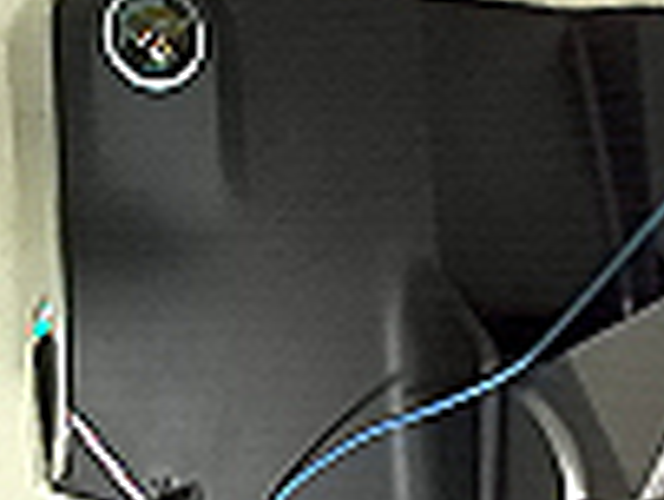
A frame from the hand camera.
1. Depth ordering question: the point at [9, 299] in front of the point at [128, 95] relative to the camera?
no
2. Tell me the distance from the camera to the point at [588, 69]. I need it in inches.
19.7
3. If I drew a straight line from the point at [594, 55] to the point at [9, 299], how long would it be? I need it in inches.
21.9
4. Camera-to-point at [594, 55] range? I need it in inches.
19.6
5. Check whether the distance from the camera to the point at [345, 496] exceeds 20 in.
no
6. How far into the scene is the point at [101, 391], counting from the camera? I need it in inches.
11.8
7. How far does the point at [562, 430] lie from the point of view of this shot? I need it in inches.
12.5
